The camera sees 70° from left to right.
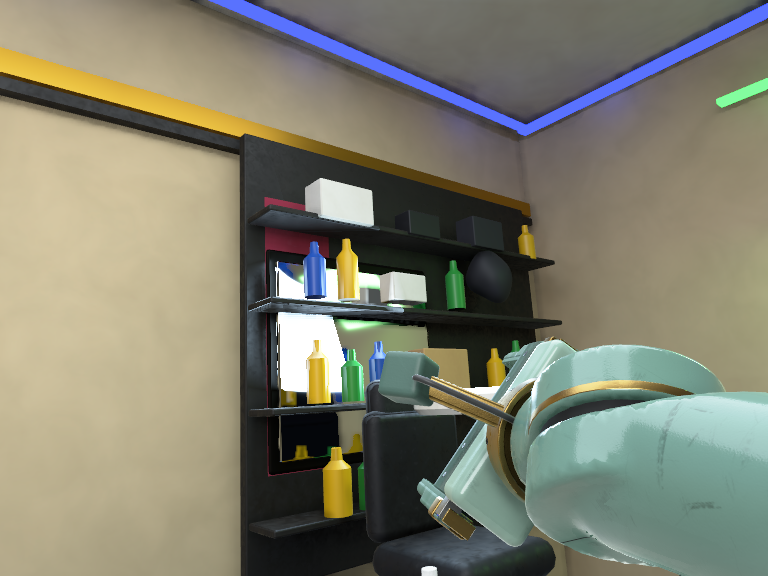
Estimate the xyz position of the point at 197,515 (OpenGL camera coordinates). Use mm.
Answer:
(-762, -929, -2237)

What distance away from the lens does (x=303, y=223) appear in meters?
2.509

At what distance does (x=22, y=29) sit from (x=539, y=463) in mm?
2698

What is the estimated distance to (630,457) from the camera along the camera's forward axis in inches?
7.01

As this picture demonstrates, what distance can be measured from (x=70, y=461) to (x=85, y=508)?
180 mm

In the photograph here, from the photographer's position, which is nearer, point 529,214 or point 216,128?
point 216,128

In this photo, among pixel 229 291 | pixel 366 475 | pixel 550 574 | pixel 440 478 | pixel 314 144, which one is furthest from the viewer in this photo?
pixel 550 574

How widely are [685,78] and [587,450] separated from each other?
12.538 feet

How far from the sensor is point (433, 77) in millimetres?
3433

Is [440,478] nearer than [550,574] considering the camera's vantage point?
Yes

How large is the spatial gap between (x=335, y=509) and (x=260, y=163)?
157.9 centimetres

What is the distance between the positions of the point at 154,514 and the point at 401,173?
2.199 m

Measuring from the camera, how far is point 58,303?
206.8cm

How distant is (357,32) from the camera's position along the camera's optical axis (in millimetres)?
2975

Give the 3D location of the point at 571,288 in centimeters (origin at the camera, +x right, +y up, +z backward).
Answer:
(130.0, -0.3, -379.6)

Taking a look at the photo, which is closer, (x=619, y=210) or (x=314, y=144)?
(x=314, y=144)

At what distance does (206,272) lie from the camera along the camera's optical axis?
2.459 m

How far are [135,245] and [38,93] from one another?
2.190 feet

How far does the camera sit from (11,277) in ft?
6.525

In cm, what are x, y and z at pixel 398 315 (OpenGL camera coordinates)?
(7.3, -13.8, -275.0)

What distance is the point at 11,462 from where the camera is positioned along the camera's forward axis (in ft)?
6.187

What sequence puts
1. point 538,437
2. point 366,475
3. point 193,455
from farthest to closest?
point 193,455 → point 366,475 → point 538,437

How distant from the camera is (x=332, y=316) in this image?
263.3cm
